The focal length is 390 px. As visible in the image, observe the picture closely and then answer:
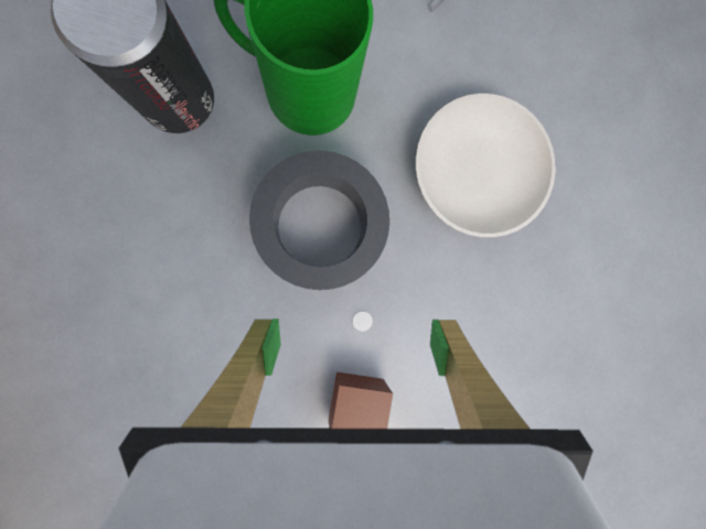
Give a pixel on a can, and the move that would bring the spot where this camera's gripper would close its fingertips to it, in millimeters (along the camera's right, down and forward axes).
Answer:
[139, 57], offset (-129, -147, 108)

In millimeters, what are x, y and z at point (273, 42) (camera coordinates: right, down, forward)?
(-67, -185, 323)

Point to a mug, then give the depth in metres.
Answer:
(306, 47), 0.359 metres

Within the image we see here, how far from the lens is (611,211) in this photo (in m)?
0.389

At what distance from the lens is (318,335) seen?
0.358 meters

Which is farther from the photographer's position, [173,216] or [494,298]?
[494,298]

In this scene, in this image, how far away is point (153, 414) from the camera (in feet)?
1.126

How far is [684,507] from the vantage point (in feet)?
1.279

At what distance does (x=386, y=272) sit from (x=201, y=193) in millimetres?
184

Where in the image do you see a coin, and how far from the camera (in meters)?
(362, 321), 0.361 meters

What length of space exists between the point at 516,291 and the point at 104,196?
39.0 centimetres

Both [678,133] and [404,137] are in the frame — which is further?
[678,133]

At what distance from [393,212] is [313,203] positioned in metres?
0.075

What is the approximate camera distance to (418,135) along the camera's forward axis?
372mm

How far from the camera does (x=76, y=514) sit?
1.100ft

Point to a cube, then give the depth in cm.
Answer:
(360, 401), 31.6 cm

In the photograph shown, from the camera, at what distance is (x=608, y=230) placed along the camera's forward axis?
389 millimetres

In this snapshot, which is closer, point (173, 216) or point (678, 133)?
point (173, 216)

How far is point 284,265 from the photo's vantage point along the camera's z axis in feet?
1.015

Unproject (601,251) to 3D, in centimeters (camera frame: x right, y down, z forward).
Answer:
(24.8, -1.3, 38.7)

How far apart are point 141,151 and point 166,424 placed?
0.801 ft

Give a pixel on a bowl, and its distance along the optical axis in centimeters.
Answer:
(485, 165), 37.3 centimeters
